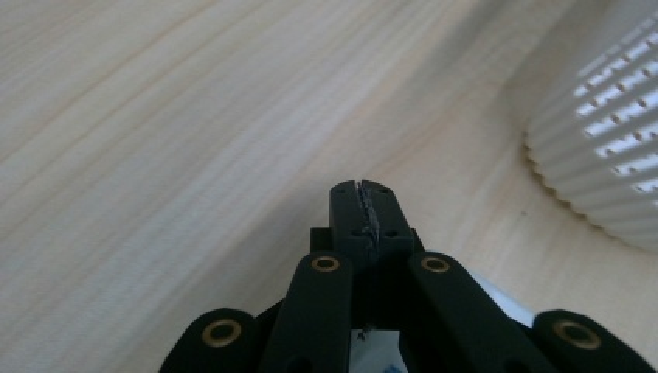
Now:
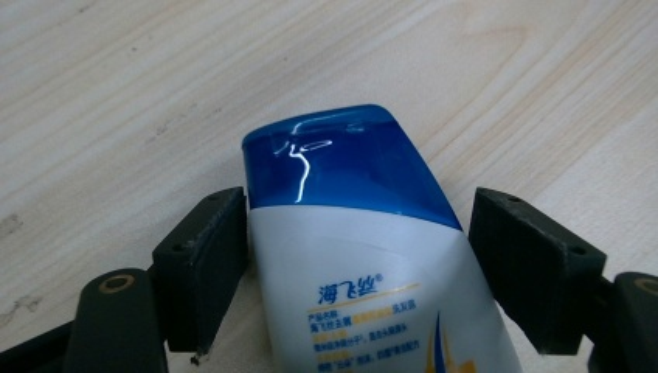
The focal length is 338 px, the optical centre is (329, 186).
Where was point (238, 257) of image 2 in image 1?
on the gripper
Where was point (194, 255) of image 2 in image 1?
on the gripper
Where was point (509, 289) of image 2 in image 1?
on the gripper
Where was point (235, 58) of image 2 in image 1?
out of view
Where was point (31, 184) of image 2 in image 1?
out of view
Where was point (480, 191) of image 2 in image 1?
on the gripper
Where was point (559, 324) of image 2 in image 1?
on the gripper
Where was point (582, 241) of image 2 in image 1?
on the gripper
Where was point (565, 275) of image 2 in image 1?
on the gripper
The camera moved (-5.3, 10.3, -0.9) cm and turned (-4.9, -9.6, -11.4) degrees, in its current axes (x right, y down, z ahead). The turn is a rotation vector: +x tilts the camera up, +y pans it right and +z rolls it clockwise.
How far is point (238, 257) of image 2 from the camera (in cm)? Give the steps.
Same point in image 1: it moves with the camera, so can't triangulate
Depth by eye ≈ 8.4 cm
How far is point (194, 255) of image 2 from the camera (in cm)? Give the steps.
Same point in image 1: it moves with the camera, so can't triangulate
Depth by eye ≈ 6.3 cm
